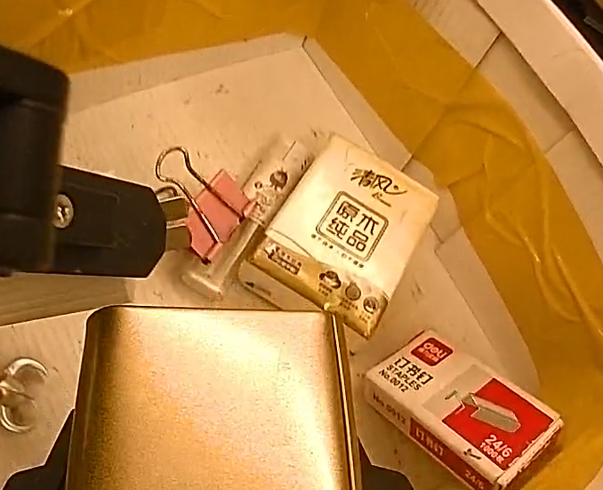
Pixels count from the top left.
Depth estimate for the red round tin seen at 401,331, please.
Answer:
I can't find the red round tin in this picture.
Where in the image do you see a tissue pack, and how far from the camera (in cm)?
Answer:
341,234, 20.6 centimeters
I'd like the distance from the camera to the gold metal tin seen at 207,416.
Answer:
I'd estimate 7.9 centimeters.
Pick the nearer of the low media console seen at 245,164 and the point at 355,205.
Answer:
The camera can't see the low media console from here.
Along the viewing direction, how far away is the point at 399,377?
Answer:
It's 19.7 centimeters away.
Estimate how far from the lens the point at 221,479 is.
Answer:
Around 7.3 centimeters.
